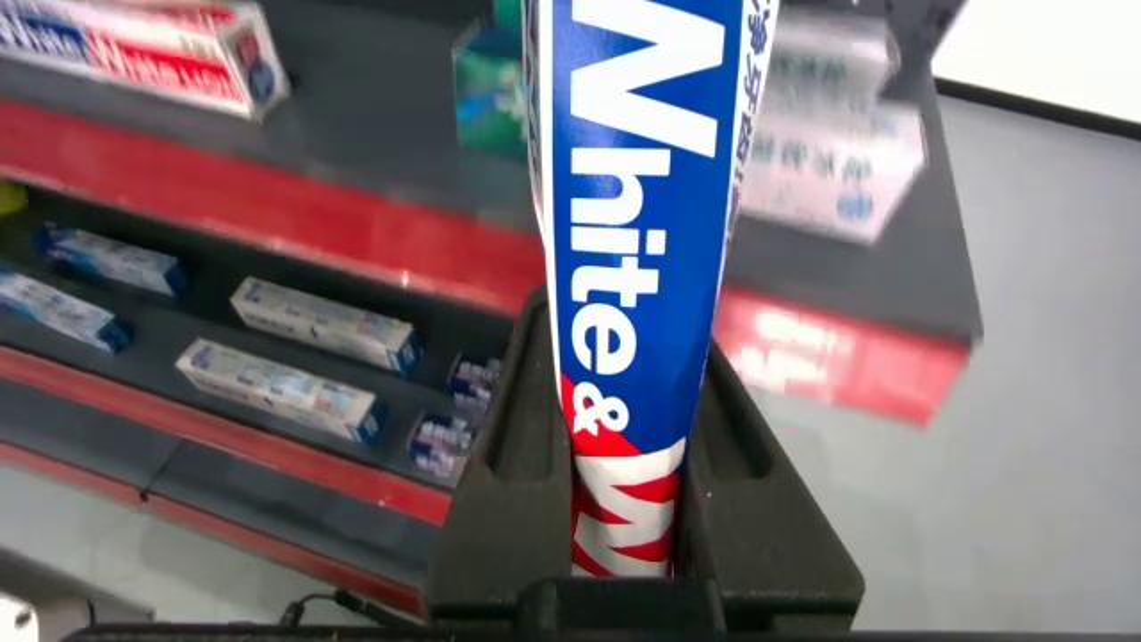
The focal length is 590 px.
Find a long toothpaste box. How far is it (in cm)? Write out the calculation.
Pixel: (279, 311)
Edges: (234, 295), (420, 353)
Apparent size = sqrt((420 - 234)^2 + (353 - 295)^2) = 195 px
Actual size ≈ 26.2 cm
Distance = focal length * actual size / apparent size = 590 * 26.2 / 195 = 79.3 cm
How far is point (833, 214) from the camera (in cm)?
28.2
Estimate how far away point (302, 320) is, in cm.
76.8
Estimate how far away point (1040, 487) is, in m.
1.288
